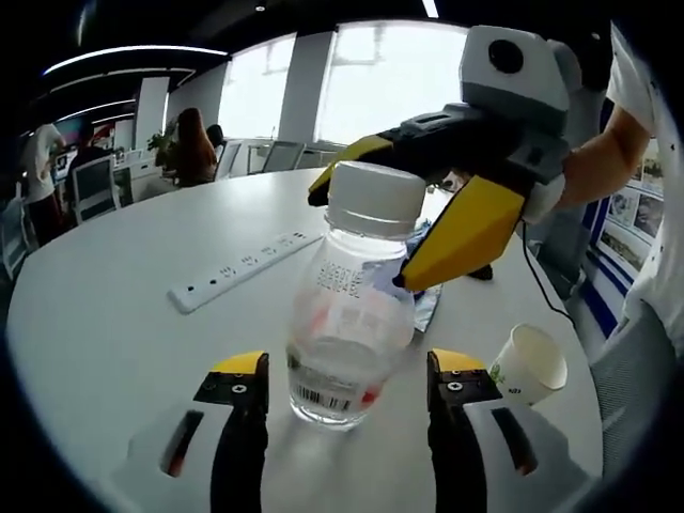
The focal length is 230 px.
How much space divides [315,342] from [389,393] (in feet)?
0.462

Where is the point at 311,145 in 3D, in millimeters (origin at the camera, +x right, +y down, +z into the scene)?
(-466, -1394, 2621)

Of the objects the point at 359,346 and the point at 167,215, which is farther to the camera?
the point at 167,215

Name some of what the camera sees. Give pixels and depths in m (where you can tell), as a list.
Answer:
- cap [376, 198]: 0.065 m
- bottle [347, 310]: 0.074 m
- big windows [353, 86]
- white table [118, 331]

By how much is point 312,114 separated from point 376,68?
39.64 inches

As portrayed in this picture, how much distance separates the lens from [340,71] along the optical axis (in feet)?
6.935

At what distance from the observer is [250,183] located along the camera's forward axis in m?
0.784

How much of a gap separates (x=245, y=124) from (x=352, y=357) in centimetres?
407.2

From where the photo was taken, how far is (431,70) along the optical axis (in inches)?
66.45

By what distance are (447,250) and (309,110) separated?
3.052 m

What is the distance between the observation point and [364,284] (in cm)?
7.3

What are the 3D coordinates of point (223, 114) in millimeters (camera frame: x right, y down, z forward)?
(-2331, -2630, 3154)

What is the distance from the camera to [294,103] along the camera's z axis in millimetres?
2470

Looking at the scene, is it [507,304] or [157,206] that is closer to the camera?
[507,304]

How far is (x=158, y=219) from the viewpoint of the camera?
15.62 inches

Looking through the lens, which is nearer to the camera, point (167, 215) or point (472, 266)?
point (472, 266)

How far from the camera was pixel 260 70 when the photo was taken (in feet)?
8.286

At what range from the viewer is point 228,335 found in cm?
19.8
